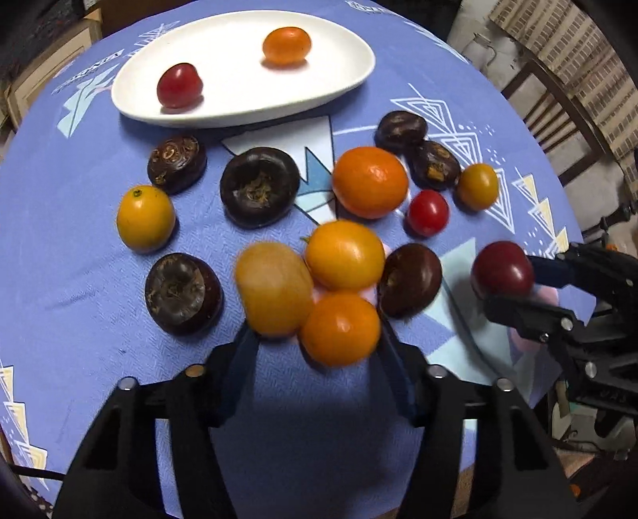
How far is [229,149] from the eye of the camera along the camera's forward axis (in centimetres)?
15.2

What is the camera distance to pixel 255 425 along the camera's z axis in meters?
0.11

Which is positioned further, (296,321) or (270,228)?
(270,228)

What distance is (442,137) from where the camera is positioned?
0.19m

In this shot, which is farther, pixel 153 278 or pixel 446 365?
pixel 446 365

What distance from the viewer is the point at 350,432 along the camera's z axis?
0.363ft

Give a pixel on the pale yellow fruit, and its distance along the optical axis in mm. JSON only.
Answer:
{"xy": [273, 290], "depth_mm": 92}

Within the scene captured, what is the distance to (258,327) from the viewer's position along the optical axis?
3.84 inches

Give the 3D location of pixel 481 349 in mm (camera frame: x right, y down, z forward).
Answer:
(113, 59, 132)

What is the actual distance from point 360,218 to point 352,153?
0.136 ft

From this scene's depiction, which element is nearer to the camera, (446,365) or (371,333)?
(371,333)

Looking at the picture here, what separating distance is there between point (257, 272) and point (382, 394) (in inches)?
3.75

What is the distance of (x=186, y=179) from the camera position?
130 millimetres

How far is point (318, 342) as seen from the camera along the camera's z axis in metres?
0.10

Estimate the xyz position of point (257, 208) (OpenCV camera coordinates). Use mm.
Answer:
(-30, -29, 124)

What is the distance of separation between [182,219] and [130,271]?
0.155ft

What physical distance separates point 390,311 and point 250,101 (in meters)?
0.18

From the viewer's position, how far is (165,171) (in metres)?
0.12

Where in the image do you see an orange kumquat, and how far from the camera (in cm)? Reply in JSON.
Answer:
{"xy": [340, 327], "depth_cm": 9.7}
